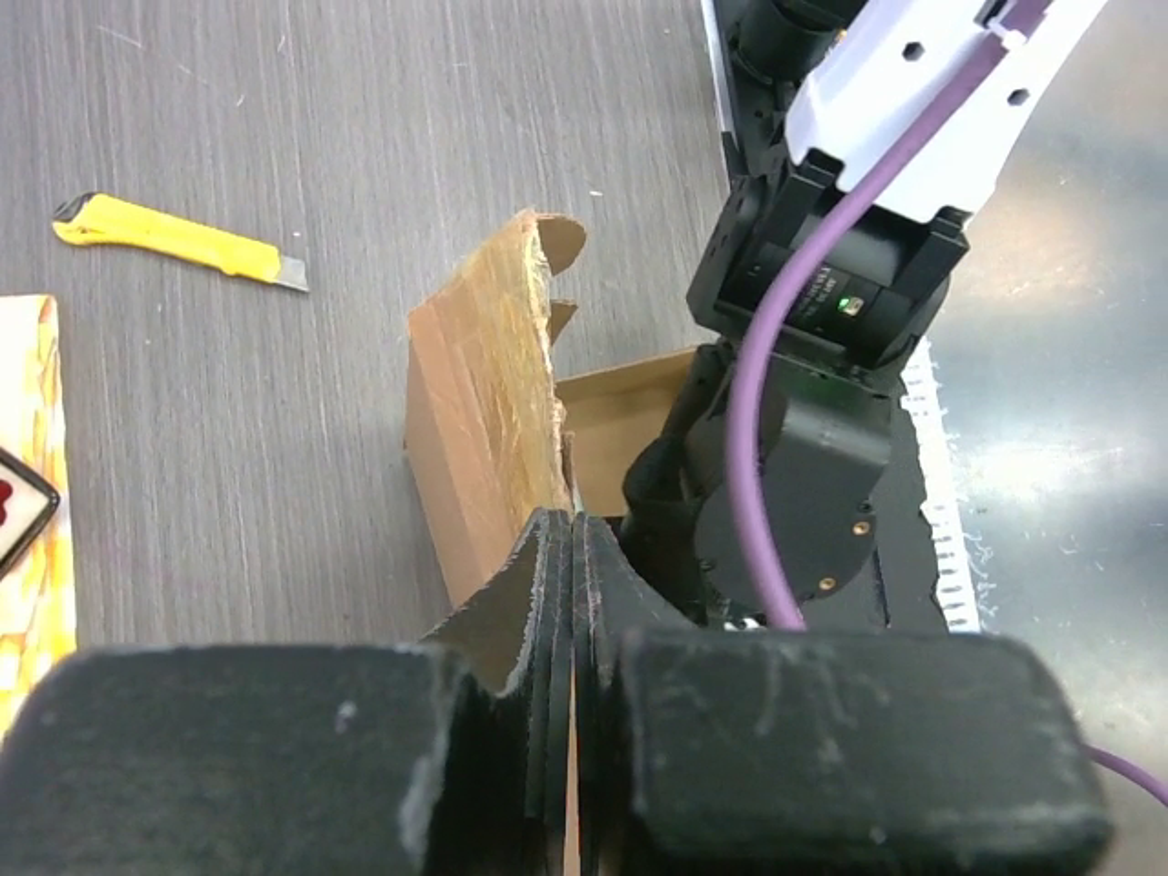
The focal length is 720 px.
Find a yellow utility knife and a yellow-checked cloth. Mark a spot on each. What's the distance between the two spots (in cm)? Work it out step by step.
Yellow utility knife: pixel (95, 218), depth ≈ 41.8 cm
Yellow-checked cloth: pixel (39, 610), depth ≈ 38.4 cm
Offset in the image plane ≈ 22.4 cm
Depth offset = 41.8 − 38.4 = 3.4 cm
Straight-line distance = √(offset in the image plane² + depth offset²) = √(22.4² + 3.4²) = 22.7 cm
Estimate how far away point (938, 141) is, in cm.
21.8
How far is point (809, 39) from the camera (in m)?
0.456
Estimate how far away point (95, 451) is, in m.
0.407
